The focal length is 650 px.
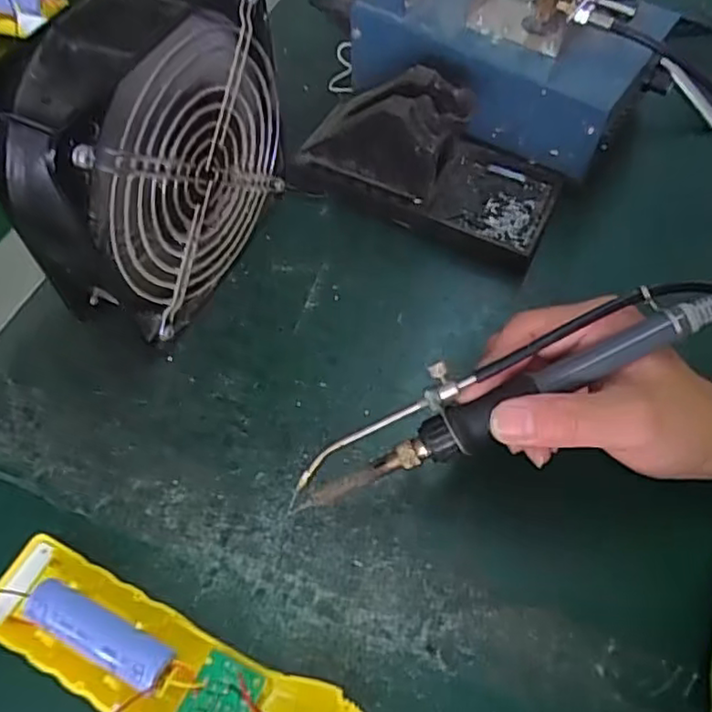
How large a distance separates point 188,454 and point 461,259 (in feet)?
0.640

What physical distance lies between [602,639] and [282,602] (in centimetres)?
14.3

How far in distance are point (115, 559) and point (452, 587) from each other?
158mm

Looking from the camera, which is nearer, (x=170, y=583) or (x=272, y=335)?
(x=170, y=583)

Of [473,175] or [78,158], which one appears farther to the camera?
[473,175]

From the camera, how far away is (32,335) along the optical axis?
36.5 cm

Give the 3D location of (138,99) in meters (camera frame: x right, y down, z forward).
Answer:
(-0.091, -0.107, 0.268)

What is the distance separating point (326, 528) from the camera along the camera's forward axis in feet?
1.029

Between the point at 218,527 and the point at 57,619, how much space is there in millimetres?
77

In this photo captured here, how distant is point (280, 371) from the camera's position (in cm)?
35.8

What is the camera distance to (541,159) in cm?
41.2

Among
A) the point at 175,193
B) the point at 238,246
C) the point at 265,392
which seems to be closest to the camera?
the point at 175,193

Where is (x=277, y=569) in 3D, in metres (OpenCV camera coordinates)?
(-0.036, 0.099, 0.304)

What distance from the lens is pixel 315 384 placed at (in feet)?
1.160

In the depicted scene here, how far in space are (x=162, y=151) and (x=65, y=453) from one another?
0.161 metres

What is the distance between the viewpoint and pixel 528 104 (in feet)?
1.277

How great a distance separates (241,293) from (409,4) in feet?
0.722

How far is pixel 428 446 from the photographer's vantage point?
0.279 m

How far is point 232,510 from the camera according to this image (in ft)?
1.044

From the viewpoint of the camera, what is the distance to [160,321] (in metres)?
0.351

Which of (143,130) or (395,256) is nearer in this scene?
(143,130)

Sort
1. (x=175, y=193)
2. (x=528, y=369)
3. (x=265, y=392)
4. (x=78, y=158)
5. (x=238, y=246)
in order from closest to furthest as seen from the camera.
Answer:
(x=78, y=158) < (x=528, y=369) < (x=175, y=193) < (x=265, y=392) < (x=238, y=246)

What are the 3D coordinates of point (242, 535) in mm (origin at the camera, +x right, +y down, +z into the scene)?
(-54, 86, 312)
